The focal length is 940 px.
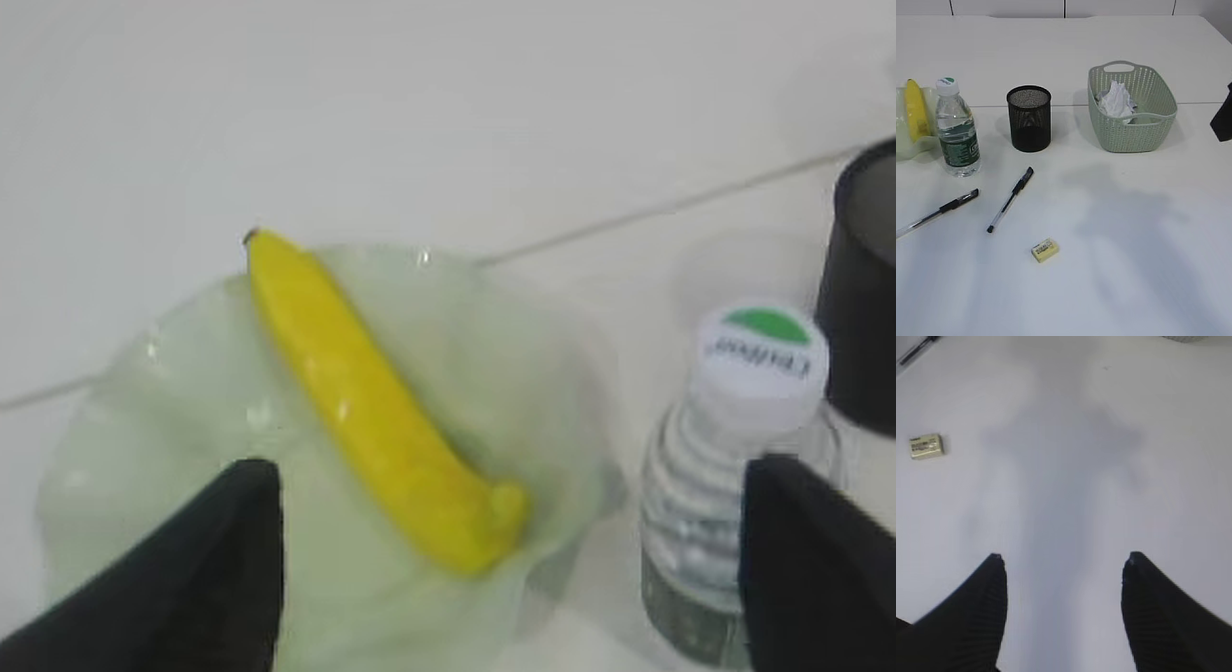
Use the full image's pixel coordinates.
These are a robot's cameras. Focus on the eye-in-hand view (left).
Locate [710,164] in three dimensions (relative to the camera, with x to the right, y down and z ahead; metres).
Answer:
(0.144, -0.094, 0.504)

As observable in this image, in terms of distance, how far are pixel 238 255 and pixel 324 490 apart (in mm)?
162

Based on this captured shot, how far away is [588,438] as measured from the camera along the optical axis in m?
0.371

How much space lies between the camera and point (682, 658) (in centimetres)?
32.8

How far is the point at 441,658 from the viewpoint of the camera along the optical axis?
364 mm

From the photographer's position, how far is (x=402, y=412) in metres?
0.390

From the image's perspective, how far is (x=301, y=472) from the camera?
1.395ft

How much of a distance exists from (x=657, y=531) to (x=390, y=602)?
0.140 metres

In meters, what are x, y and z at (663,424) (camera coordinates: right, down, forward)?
(0.062, 0.025, 0.270)

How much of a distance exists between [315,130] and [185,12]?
18.3cm

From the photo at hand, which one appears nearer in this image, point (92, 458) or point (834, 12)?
point (92, 458)

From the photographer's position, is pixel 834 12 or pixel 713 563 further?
pixel 834 12

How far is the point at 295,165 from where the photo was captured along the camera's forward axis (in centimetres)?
55.7

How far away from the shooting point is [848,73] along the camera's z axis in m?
0.528

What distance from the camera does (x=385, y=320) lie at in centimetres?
42.7

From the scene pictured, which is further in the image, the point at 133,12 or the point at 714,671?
the point at 133,12

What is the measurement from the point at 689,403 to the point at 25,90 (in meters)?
0.563
